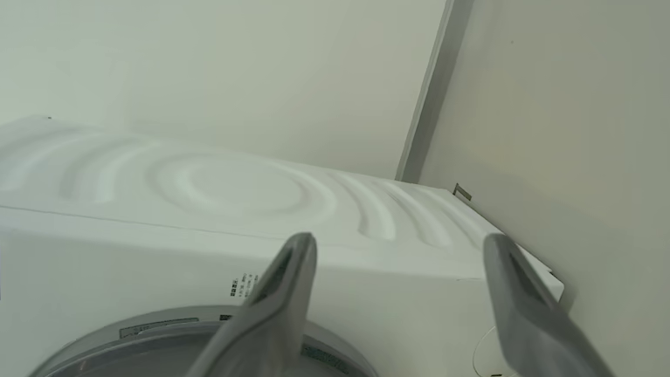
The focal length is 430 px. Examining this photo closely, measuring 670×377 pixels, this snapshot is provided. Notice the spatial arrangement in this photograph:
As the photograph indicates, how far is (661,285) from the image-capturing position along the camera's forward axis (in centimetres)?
43.2

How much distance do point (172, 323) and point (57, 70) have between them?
0.667 m

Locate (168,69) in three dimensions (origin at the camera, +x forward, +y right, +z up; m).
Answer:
(0.923, -0.325, 0.231)

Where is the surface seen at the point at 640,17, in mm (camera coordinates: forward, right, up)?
(547, 397, 225)

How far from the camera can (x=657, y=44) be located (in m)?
0.513

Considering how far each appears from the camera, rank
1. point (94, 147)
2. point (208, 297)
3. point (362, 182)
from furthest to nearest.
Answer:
point (362, 182) → point (94, 147) → point (208, 297)

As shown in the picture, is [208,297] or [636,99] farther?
[636,99]

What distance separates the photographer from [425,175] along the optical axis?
1090 mm

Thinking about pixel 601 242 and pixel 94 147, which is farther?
pixel 94 147

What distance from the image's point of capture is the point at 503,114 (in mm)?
813

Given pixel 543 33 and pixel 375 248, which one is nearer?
pixel 375 248

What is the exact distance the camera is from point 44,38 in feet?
2.868

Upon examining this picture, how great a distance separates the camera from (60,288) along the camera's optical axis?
0.427 metres

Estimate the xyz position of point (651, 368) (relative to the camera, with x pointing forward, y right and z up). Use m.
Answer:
(0.418, 0.346, -0.196)

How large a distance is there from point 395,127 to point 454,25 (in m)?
0.277

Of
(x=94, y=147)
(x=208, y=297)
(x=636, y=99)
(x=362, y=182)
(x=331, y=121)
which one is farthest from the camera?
(x=331, y=121)

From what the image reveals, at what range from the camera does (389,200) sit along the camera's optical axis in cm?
79.3

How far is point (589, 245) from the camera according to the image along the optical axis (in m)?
0.544

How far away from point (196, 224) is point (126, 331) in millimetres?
129

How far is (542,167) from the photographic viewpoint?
0.673m

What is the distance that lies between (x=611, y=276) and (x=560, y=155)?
0.697 ft

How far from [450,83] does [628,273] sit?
0.692 meters

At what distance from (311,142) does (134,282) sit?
2.064ft
